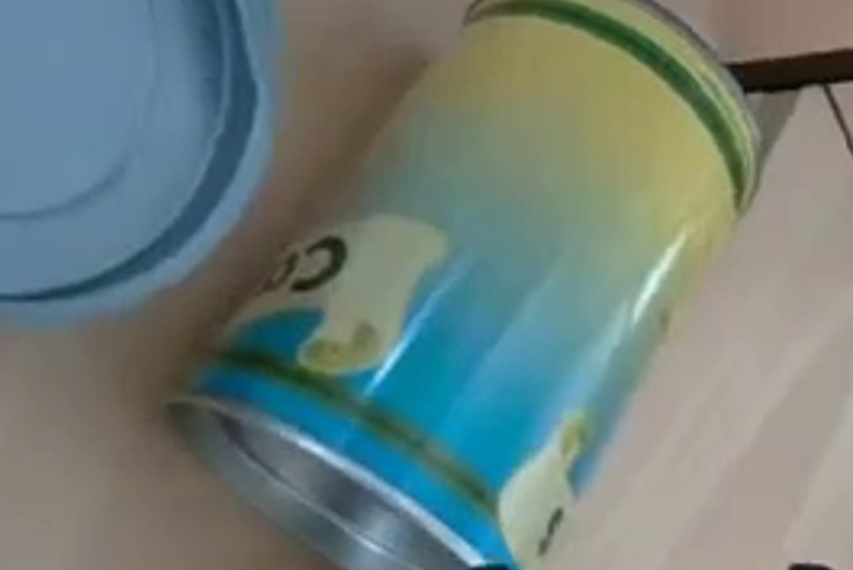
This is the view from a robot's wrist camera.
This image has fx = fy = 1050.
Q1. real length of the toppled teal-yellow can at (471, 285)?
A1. 11.8 cm

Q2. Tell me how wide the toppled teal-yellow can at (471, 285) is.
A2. 5.7 cm

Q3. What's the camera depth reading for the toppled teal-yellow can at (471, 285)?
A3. 15.8 cm

